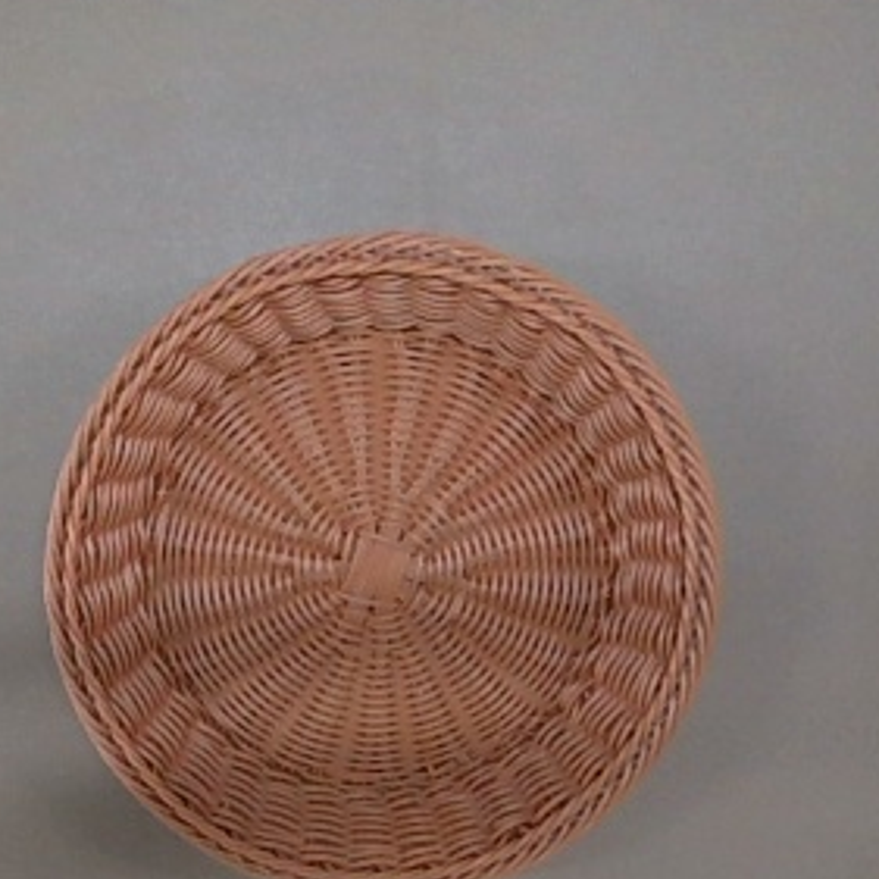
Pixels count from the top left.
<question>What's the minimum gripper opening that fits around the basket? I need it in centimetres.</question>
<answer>about 29.0 cm</answer>
